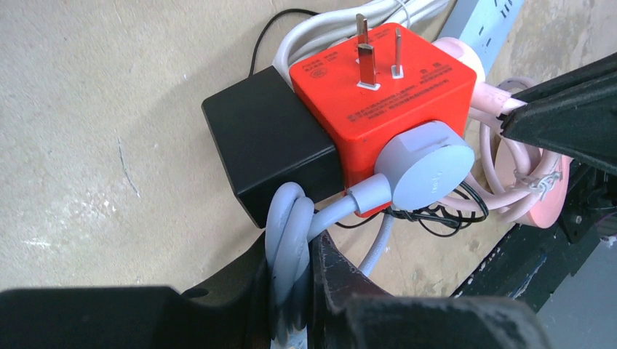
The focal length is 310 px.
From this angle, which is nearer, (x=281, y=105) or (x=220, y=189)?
(x=281, y=105)

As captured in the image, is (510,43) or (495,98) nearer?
(495,98)

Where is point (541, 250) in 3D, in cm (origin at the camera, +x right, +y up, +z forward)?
(25.9, -8.3, 35.1)

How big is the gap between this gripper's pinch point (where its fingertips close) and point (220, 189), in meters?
0.080

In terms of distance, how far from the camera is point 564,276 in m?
0.373

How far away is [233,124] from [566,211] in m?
0.395

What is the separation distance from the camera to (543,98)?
5.07 inches

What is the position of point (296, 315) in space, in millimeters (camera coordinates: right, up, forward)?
(-6, -46, 103)

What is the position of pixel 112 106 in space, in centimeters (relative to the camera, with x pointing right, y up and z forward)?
(-11.4, 4.0, 17.6)

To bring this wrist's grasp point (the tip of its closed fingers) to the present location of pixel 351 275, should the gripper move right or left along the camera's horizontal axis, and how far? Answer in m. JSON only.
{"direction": "right", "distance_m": 0.019}

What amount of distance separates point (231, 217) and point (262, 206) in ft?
0.328

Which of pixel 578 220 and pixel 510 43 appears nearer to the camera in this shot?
pixel 510 43

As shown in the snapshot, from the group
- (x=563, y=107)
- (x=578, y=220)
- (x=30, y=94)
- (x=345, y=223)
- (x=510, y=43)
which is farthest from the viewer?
(x=578, y=220)

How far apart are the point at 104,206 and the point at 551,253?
44.2 cm

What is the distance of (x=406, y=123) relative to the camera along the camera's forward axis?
11.2cm

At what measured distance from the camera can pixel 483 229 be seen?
31.4 cm

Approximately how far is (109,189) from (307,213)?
0.139 m

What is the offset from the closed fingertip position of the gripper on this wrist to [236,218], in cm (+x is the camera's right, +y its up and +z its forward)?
(-4.5, -0.4, 6.4)

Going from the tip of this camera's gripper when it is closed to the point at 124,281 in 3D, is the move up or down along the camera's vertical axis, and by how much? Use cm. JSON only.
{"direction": "down", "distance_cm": 4.0}

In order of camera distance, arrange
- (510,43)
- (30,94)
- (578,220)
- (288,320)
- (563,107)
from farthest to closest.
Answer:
(578,220) → (510,43) → (30,94) → (563,107) → (288,320)

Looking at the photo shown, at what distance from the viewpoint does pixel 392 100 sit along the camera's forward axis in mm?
113

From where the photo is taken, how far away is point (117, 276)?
18.8cm

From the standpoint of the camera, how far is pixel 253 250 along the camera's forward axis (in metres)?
0.110

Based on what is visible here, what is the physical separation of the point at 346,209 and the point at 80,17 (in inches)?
6.88

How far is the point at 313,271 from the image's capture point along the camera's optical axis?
99mm

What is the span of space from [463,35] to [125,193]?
0.256 meters

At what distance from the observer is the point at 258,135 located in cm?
12.5
